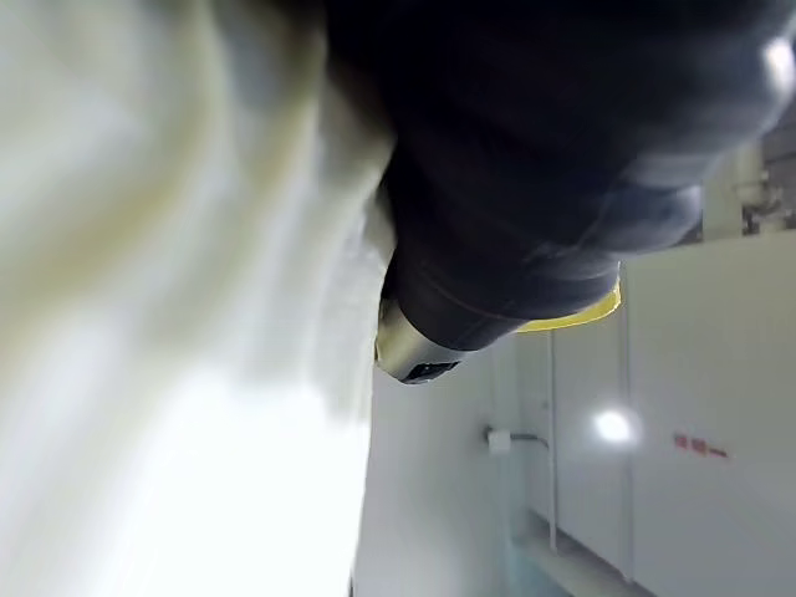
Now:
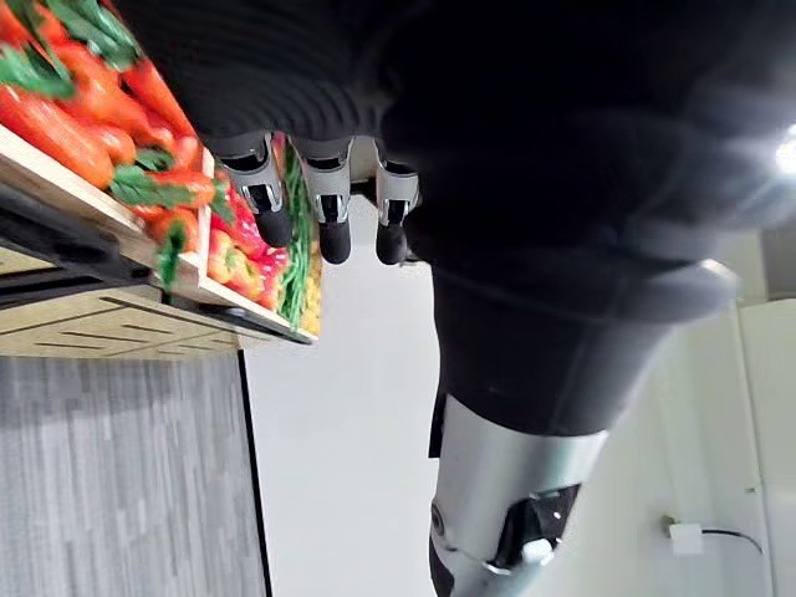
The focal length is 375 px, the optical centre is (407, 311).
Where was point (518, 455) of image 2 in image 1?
moved
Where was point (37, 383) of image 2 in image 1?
out of view
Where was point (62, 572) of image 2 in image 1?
out of view
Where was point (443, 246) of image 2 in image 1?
on the gripper
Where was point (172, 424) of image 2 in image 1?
out of view
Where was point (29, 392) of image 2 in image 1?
out of view
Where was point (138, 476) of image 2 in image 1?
out of view
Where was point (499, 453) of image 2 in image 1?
moved
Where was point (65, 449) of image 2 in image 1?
out of view
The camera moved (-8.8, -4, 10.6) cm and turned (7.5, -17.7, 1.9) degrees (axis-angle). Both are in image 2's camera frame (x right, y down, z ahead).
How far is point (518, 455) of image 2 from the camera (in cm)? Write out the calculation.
Same point in image 1: it moved, so can't triangulate
Depth by eye ≈ 7.6 cm
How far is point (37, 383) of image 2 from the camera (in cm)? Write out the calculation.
Same point in image 1: out of view, so can't triangulate
Depth by eye ≈ 87.9 cm
